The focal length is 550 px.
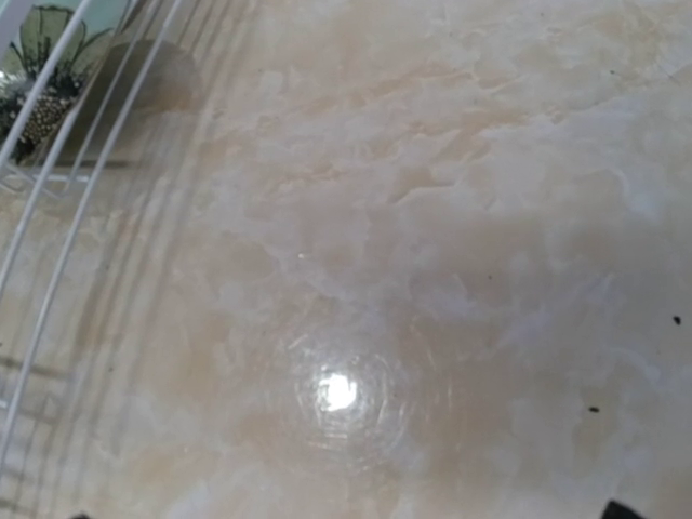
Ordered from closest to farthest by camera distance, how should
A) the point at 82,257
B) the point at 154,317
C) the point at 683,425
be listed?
the point at 683,425 → the point at 154,317 → the point at 82,257

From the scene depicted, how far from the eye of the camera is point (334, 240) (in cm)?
23.3

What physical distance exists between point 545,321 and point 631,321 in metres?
0.033

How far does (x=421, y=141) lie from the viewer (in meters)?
0.242

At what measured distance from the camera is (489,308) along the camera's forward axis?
207 millimetres

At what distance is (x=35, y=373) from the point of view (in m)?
0.243

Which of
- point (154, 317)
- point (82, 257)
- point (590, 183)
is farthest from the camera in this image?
point (82, 257)

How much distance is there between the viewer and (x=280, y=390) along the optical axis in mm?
214

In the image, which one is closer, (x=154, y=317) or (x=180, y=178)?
(x=154, y=317)

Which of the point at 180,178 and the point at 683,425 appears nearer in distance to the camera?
the point at 683,425

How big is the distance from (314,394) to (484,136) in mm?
132

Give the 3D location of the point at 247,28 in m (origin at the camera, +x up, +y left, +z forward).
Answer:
(0.131, 0.053, 0.296)

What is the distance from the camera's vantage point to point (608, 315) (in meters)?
0.196

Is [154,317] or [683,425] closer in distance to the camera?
[683,425]

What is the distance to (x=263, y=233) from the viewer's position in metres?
0.242

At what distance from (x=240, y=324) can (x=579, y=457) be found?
0.465 feet

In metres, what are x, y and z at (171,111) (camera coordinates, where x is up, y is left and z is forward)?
(0.079, 0.091, 0.284)

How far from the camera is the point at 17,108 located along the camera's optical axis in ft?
0.696

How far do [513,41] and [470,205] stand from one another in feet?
0.307

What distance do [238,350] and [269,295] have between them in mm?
26

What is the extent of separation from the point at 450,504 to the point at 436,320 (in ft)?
0.225

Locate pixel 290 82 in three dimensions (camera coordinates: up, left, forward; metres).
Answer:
(0.090, 0.026, 0.272)

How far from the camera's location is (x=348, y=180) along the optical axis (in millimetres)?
243
